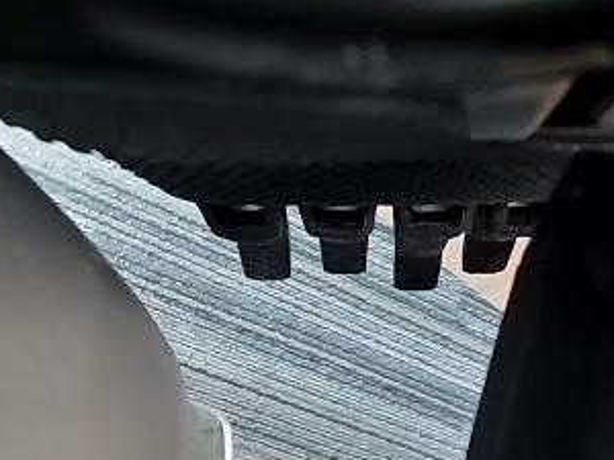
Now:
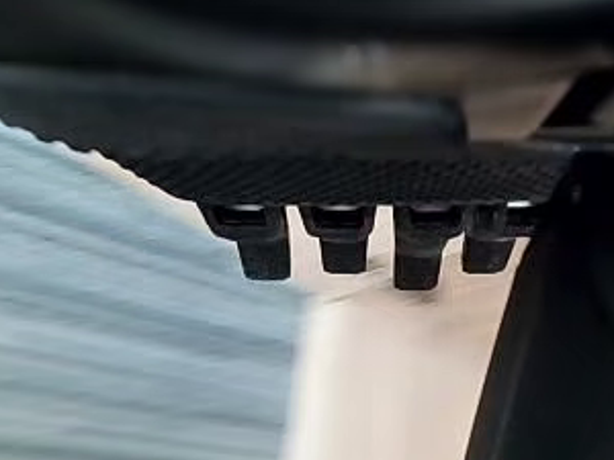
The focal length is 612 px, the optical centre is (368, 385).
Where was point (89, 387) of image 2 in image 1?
[311, 438]
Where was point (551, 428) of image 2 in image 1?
on the gripper
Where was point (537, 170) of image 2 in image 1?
on the gripper
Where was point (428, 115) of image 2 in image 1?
on the gripper
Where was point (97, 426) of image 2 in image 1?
out of view
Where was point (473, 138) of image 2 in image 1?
on the gripper
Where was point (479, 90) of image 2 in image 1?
on the gripper
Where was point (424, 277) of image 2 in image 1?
on the gripper
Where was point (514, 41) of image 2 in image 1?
on the gripper
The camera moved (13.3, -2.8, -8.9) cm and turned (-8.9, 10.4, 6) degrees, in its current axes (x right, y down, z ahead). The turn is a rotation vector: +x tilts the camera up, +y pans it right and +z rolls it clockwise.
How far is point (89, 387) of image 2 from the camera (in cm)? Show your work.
In image 1: (311, 438)
Lens distortion: small
With the camera's turn undone = (311, 438) rotated by (8.9, -10.4, -6) degrees = (197, 355)
Shift in x = 197 - 89 = 108 px
Pixels from centre = 197 - 368 = -171 px
Depth = (focal length * move right - pixels from centre * move ahead) / shift = (612 * 13.3 - (-171) * (-8.9)) / 108 = (8139.6 - 1521.9) / 108 = 6617.7 / 108 = 61.3 cm
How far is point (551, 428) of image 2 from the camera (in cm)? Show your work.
In image 1: it moves with the camera, so can't triangulate
Estimated depth ~ 5.7 cm
